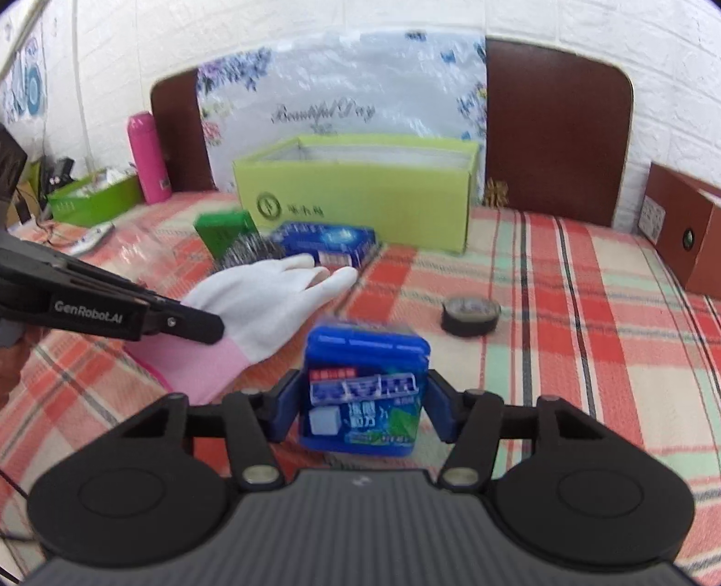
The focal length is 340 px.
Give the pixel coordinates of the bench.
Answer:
[567,363]

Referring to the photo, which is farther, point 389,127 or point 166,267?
point 389,127

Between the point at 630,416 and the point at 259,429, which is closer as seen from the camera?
the point at 259,429

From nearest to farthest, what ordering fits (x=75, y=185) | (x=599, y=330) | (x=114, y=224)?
(x=599, y=330)
(x=114, y=224)
(x=75, y=185)

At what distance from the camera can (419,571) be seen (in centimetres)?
3.5

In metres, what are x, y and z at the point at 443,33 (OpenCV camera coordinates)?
(0.109, -0.340, 0.346)

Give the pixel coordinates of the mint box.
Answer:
(364, 391)

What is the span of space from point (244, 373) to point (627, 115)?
53.7 cm

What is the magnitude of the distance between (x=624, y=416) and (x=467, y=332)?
0.452ft

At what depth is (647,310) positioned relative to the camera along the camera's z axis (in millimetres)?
249

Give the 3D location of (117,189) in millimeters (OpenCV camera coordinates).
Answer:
(-493, -209, 545)

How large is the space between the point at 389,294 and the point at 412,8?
40.0cm

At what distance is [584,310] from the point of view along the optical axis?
26.2 cm

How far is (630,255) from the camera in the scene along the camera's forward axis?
320 millimetres

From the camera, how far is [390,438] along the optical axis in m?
0.120

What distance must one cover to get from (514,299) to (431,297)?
7.6 cm

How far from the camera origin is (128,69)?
523 mm

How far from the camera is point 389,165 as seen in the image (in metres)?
0.310

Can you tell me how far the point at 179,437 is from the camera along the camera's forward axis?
0.216 feet
